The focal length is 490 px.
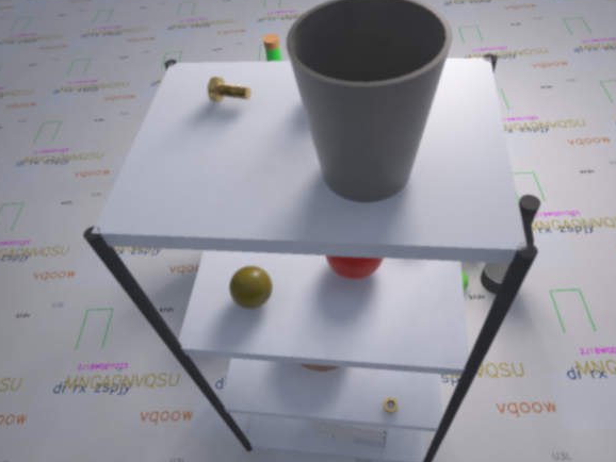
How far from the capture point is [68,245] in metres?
1.07

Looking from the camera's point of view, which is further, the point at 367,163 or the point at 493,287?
the point at 493,287

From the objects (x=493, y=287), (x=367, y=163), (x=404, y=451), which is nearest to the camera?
(x=367, y=163)

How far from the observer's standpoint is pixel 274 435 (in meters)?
0.78

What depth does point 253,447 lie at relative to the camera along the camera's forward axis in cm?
78.1

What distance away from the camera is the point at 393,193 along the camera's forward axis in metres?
0.32

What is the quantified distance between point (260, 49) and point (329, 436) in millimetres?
1124

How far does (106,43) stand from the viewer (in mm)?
1559

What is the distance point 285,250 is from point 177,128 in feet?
0.47

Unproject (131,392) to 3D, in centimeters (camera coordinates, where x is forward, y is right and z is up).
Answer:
(85.7, -30.9, -28.2)

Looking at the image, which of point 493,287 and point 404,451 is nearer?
point 404,451

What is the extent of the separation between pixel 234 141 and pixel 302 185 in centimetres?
7.1

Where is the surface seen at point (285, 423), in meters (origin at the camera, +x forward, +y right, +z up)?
(0.789, -0.037, -0.308)

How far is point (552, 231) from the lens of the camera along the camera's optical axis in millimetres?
982

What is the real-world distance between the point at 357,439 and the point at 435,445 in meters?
0.15

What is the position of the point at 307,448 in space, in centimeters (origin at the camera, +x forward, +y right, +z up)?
(76.3, -0.1, -33.8)

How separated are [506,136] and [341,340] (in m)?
0.88

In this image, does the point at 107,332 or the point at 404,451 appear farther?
the point at 107,332

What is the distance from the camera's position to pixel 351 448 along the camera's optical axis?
758mm

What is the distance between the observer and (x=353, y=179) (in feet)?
0.98

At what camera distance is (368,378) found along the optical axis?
63.1 cm

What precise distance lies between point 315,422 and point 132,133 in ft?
2.99

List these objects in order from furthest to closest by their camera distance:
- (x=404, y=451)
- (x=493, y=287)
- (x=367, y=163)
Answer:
(x=493, y=287) → (x=404, y=451) → (x=367, y=163)
